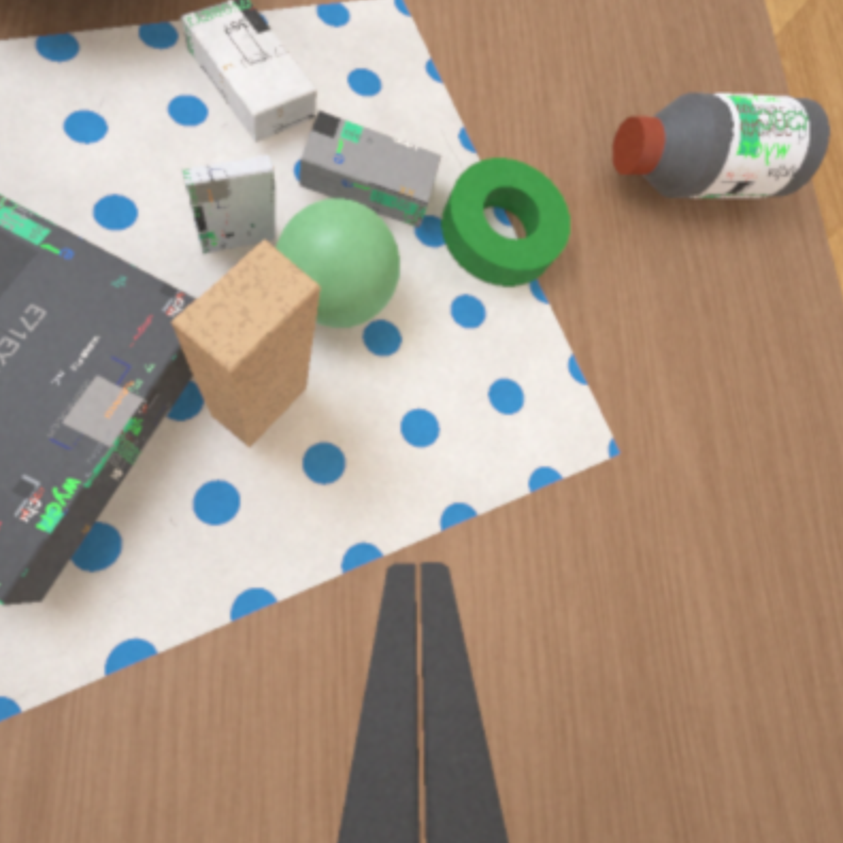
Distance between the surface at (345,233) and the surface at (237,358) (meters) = 0.095
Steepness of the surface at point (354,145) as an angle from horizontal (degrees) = 0
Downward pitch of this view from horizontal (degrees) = 70
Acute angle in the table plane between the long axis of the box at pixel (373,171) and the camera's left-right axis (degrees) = 13
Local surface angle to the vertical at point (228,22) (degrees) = 90
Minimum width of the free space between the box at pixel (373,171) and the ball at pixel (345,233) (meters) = 0.025
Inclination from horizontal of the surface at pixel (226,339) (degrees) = 0
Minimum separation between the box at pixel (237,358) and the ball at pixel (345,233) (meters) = 0.018
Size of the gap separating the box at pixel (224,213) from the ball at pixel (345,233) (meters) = 0.012
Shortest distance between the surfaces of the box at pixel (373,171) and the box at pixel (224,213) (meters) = 0.029
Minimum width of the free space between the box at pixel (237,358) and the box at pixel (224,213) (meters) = 0.060
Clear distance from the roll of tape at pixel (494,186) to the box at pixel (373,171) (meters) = 0.010
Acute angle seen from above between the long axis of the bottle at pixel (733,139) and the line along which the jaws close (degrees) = 9
